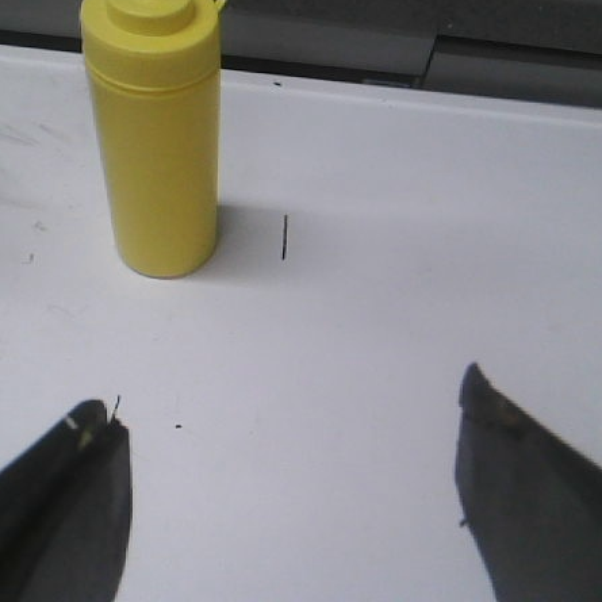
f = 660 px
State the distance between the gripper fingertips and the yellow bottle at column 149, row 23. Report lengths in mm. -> 214
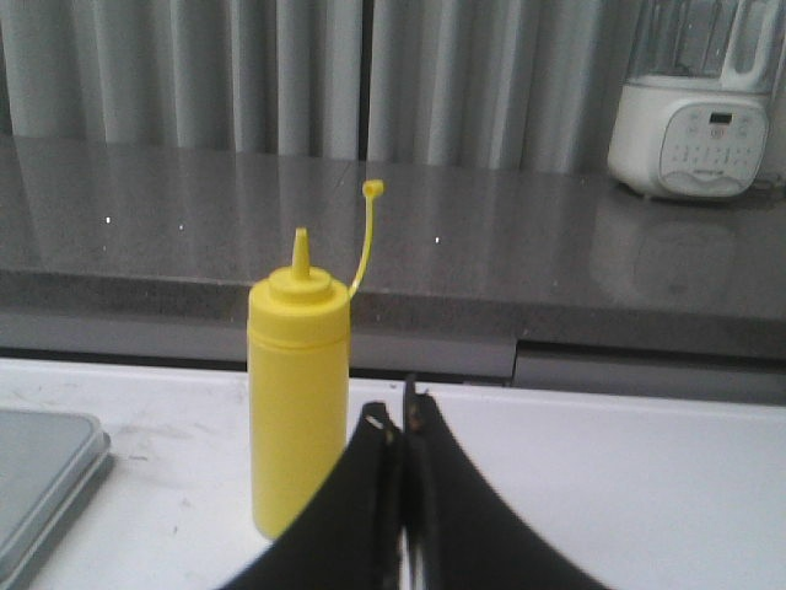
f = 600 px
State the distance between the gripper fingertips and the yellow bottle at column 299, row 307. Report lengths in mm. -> 236
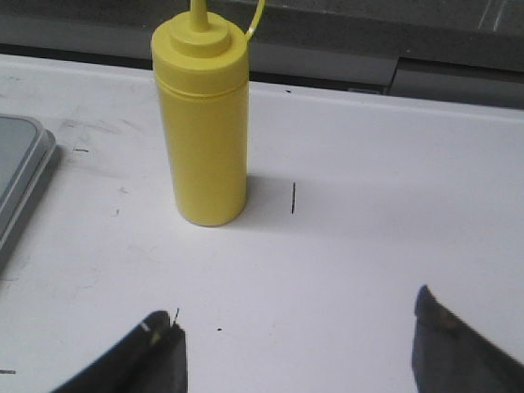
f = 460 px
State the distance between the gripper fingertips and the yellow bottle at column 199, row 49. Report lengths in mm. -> 214
